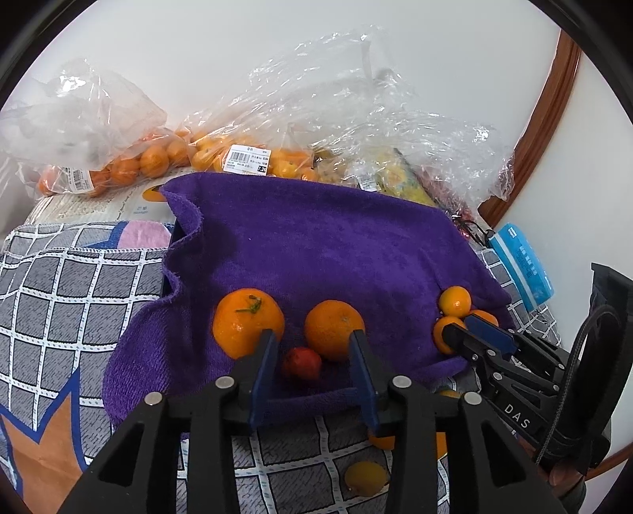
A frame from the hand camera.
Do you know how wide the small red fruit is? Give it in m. Around 0.023 m, I'd say.
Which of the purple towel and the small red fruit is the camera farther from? The farther one is the purple towel.
